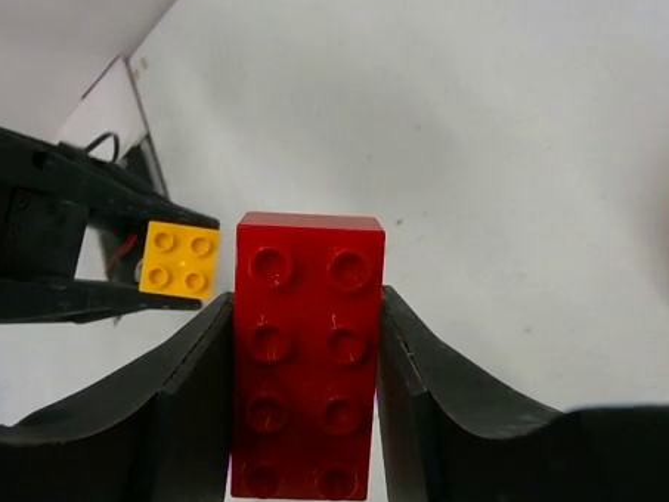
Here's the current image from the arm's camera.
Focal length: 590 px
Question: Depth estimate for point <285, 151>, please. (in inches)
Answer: Maybe 21.5 in.

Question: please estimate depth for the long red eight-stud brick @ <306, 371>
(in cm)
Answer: Roughly 13.2 cm.

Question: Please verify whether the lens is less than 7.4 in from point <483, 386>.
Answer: Yes.

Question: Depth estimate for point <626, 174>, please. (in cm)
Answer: It's roughly 34.8 cm from the lens.

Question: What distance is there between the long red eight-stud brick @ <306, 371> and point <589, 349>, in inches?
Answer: roughly 10.1 in

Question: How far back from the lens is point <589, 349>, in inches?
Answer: Somewhere near 13.2 in.

